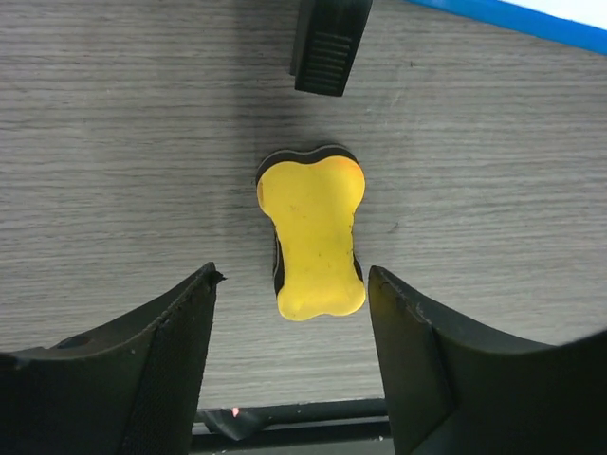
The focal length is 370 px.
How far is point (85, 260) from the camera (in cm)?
15.7
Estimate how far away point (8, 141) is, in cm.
13.1
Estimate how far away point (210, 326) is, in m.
0.139
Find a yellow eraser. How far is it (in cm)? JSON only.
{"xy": [310, 191], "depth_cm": 13.3}
